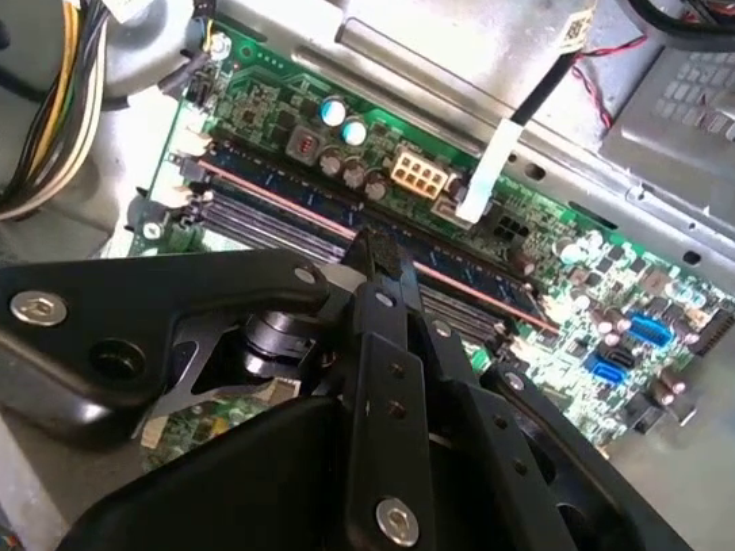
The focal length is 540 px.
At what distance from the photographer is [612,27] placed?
0.642 ft

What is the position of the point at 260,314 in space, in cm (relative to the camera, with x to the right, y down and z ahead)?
(-2.1, 0.8, 10.3)

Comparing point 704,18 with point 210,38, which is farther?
point 210,38

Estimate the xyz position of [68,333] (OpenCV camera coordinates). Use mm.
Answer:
(-38, 7, 67)

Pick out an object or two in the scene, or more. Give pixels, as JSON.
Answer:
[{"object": "white-tipped black cable", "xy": [500, 165]}]

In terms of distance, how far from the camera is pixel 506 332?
0.221 m

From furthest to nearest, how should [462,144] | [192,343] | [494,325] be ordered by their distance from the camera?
[494,325]
[462,144]
[192,343]

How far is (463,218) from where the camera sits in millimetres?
199

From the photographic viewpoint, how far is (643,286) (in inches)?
8.81

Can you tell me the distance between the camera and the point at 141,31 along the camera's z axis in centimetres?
18.5

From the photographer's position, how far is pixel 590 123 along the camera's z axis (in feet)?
0.697

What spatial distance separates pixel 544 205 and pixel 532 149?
0.023m

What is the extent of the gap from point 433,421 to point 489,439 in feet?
0.057

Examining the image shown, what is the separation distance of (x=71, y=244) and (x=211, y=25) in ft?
0.307

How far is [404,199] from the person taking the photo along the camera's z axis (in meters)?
0.203

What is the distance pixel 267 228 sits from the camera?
202 mm

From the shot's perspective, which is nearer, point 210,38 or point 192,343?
point 192,343

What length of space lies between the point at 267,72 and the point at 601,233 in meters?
0.142
